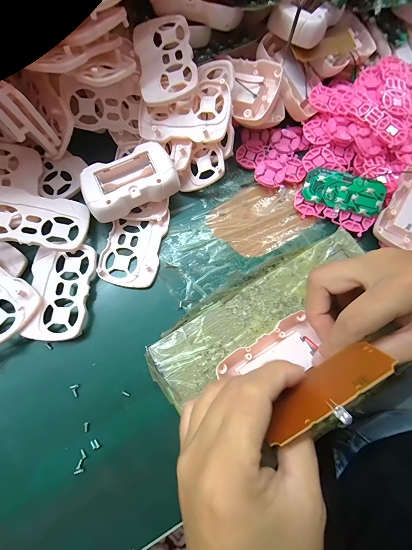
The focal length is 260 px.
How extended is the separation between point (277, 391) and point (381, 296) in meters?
0.08

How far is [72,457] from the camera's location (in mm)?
200

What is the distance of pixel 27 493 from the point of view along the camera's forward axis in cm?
19.3

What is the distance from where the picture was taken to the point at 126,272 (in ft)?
0.80

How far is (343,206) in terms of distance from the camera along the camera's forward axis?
0.25 metres

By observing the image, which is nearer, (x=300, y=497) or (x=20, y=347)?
(x=300, y=497)

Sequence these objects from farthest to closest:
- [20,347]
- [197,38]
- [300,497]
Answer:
[197,38]
[20,347]
[300,497]

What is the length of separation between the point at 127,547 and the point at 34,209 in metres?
0.28

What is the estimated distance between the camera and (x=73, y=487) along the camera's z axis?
19.4 cm

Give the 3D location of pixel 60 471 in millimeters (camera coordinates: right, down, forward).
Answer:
(-110, 148, 195)

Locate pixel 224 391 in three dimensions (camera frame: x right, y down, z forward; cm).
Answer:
(1.0, 6.6, 14.6)

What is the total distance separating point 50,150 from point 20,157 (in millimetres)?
40

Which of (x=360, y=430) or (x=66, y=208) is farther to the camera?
(x=360, y=430)

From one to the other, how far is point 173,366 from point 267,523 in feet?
0.36

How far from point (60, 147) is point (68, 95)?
0.154 ft

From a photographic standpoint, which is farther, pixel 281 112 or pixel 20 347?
pixel 281 112

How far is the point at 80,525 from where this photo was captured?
0.615 feet

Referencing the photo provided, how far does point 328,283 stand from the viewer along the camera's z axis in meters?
0.17

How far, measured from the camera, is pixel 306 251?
0.23 meters

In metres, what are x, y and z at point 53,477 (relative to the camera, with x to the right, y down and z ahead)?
(-0.115, 0.152, 0.195)

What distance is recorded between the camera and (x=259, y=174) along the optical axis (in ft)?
0.88

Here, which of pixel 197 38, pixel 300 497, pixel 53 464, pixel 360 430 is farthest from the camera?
pixel 360 430

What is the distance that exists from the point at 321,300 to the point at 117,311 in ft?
0.57
